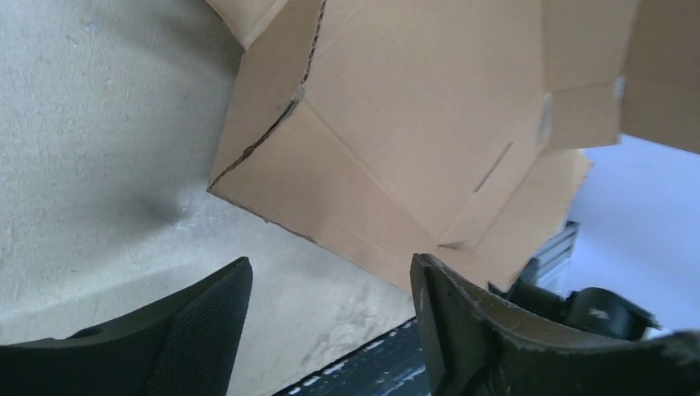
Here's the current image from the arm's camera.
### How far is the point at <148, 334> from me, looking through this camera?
~0.071 m

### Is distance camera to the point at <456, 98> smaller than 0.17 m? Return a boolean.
false

